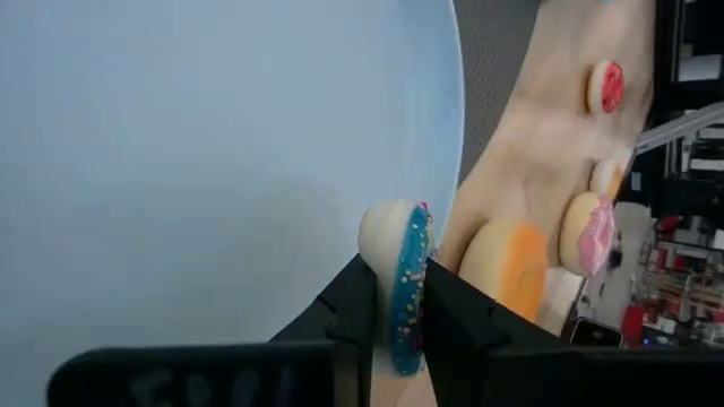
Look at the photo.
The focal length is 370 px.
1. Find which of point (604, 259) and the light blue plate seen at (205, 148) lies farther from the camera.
point (604, 259)
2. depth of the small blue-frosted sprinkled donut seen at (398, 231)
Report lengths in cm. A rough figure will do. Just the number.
9
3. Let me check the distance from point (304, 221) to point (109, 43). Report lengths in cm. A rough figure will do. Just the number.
7
